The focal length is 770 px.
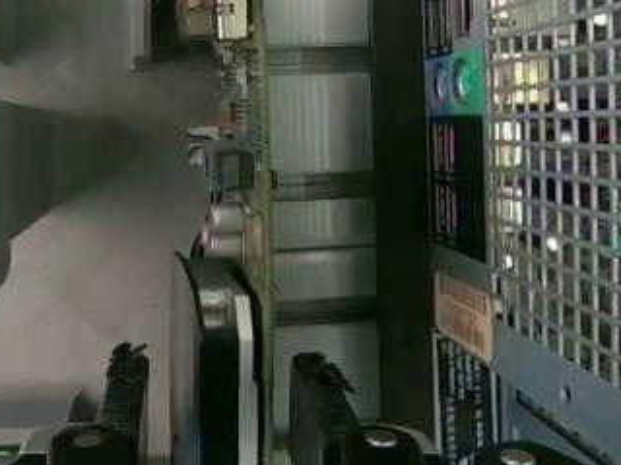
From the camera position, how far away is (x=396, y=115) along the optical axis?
226 millimetres

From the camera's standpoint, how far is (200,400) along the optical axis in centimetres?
16.1

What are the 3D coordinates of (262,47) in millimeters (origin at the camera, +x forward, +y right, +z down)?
(152, -10, -37)

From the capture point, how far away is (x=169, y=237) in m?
0.232

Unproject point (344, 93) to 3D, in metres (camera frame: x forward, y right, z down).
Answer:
(0.241, 0.010, -0.043)

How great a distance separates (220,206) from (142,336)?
0.083m

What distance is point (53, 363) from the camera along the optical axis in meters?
0.230

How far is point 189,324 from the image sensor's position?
168 millimetres

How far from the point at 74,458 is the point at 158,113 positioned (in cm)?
14.4

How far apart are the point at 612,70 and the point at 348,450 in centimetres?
8.1

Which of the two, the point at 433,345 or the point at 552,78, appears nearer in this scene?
the point at 552,78

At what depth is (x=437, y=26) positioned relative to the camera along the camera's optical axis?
21.3 centimetres

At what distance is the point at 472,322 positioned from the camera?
20.9 cm

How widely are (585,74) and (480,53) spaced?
43 mm

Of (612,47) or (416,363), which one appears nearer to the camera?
(612,47)

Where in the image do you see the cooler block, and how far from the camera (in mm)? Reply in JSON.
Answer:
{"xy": [208, 353], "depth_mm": 160}

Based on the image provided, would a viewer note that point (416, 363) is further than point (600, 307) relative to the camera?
Yes

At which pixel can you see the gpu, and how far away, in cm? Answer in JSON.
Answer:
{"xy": [237, 140], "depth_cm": 16.6}

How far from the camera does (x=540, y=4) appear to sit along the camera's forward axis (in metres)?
0.162
